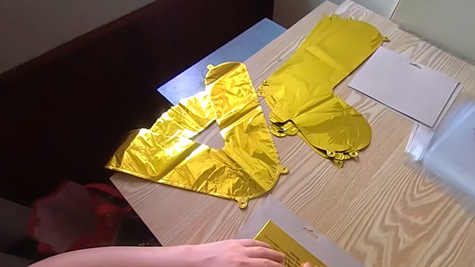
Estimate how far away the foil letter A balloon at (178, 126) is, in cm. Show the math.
Edge pixels: (116, 171), (241, 62)
True size ≈ 35.5 cm
Size in the image = √((241 - 116)² + (171 - 62)²) = 166 px
Focal length ≈ 240 px
Distance = focal length × true size / size in the image = 240 × 35.5 / 166 = 51.3 cm
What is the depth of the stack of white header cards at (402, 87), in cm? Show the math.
Edge pixels: (362, 66), (445, 107)
True size ≈ 21.2 cm
Size in the image = √((445 - 362)² + (107 - 66)²) = 93 px
Distance = focal length × true size / size in the image = 240 × 21.2 / 93 = 54.7 cm
